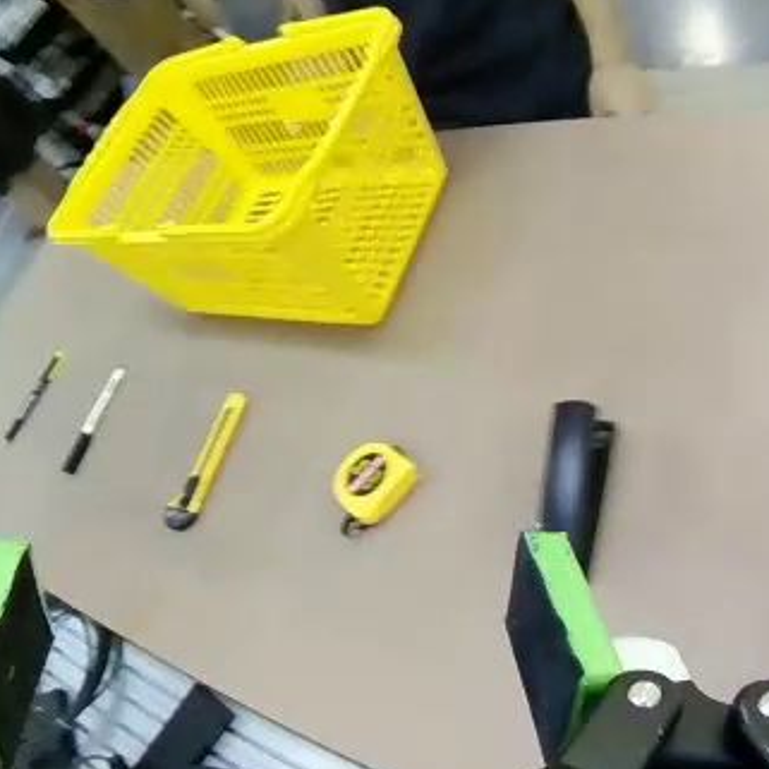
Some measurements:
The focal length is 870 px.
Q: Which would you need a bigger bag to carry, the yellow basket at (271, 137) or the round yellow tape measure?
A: The yellow basket
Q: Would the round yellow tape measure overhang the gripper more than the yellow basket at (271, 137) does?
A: No
